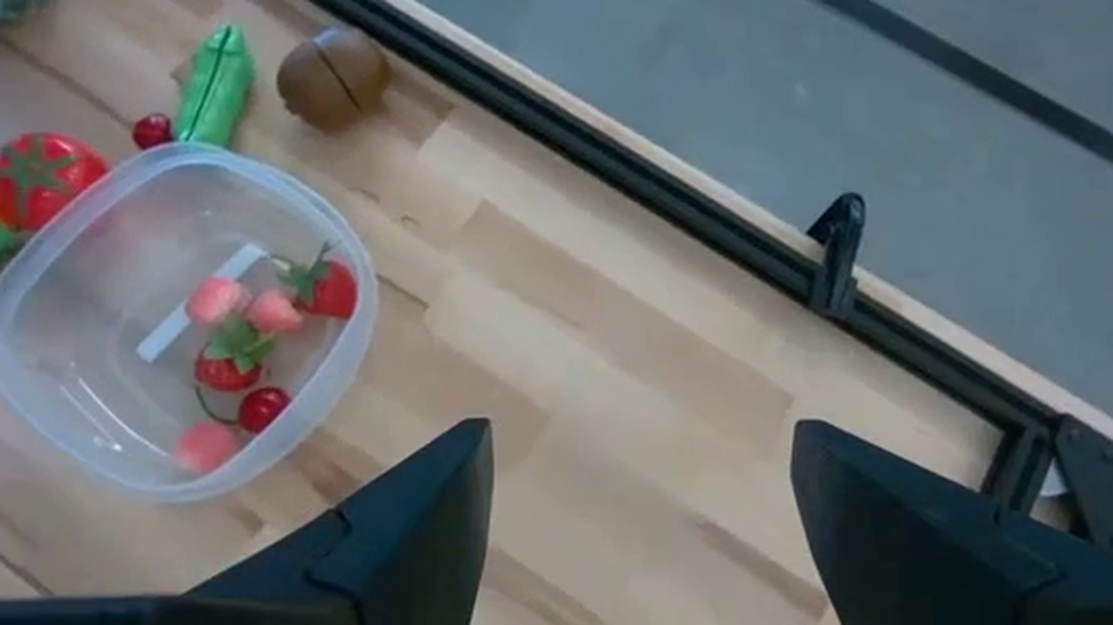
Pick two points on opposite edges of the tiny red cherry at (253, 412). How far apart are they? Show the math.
True size: about 2.6 cm
Edges: (240, 426), (278, 389)
Size in the image = sqrt((278 - 240)^2 + (426 - 389)^2) = 53 px
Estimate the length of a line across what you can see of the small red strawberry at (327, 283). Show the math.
True size: about 3.1 cm
Edges: (297, 293), (351, 276)
Size in the image = sqrt((351 - 297)^2 + (293 - 276)^2) = 57 px
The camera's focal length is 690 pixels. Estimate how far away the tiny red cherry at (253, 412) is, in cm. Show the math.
Depth = focal length * true size / size in the image = 690 * 2.6 / 53 = 33.8 cm
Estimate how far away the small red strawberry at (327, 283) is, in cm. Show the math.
Depth = focal length * true size / size in the image = 690 * 3.1 / 57 = 37.5 cm
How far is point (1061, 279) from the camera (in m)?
1.346
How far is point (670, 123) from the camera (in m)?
1.381
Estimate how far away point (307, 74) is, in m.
0.394
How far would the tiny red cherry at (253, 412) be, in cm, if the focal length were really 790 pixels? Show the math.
Depth = focal length * true size / size in the image = 790 * 2.6 / 53 = 38.8 cm
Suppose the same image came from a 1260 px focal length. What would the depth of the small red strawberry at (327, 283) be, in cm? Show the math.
Depth = focal length * true size / size in the image = 1260 * 3.1 / 57 = 68.5 cm
